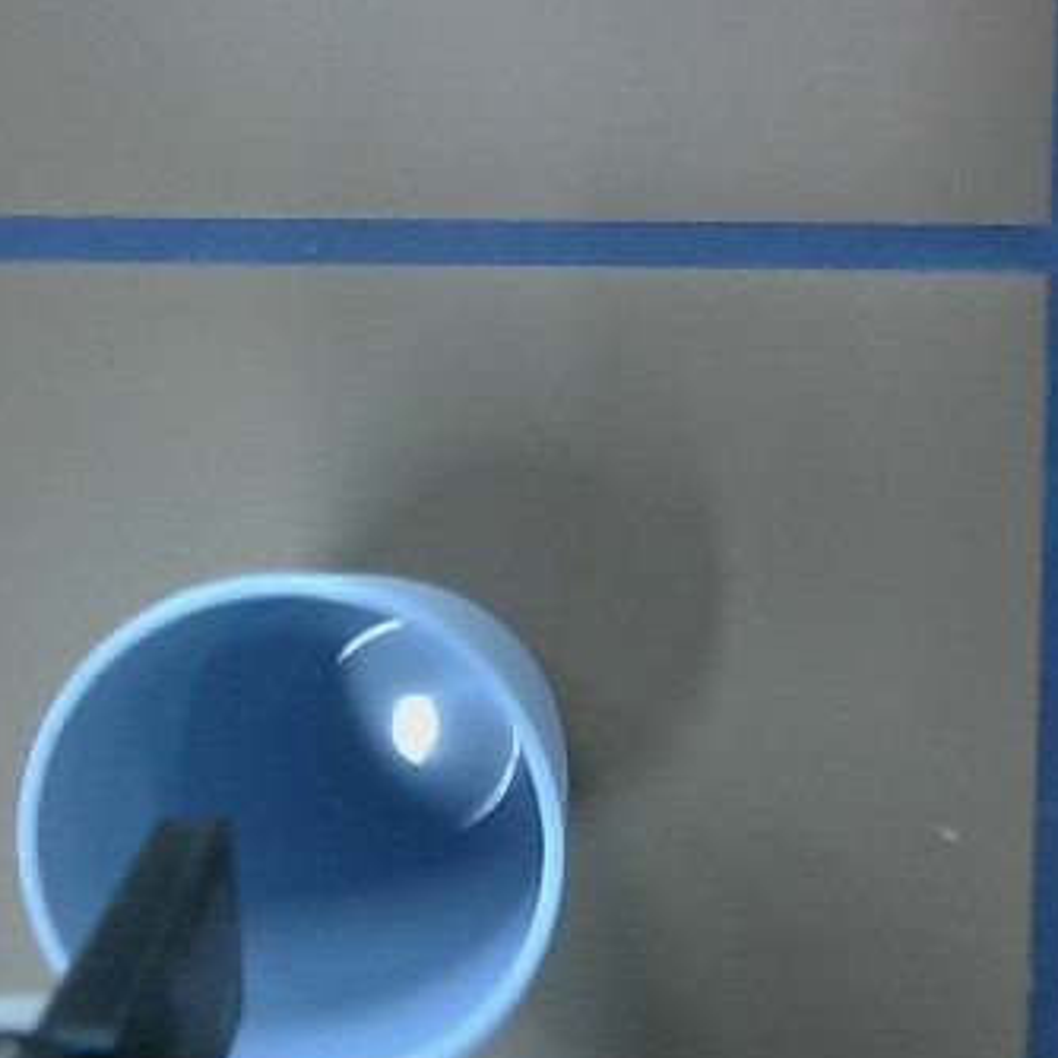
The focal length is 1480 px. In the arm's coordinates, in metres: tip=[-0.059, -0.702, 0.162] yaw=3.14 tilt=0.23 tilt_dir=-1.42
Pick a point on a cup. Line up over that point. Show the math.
Cup: pixel (365, 726)
Going straight down, the gripper lands at: (669, 692)
Offset right in the picture ≈ -0.063 m
Offset up in the picture ≈ -0.006 m
Picture right, in the arm's axes = (cos(yaw), sin(yaw)) = (cos(3.14), sin(3.14)) = (-1.000, 0.002)
Picture up, in the arm's axes = (-sin(yaw), cos(yaw)) = (-0.002, -1.000)
Move = offset right · picture right + offset up · picture up = -0.063 · (-1.000, 0.002) + (-0.006) · (-0.002, -1.000) = (0.063, 0.006) m
Goal = tip + move = (-0.059, -0.702) + (0.063, 0.006) = (0.004, -0.696) m
Length of the move = √(0.063² + 0.006²) = 0.063 m
Lined up before moving (within 0.02 m)? 0.063 ≥ 0.02, so no
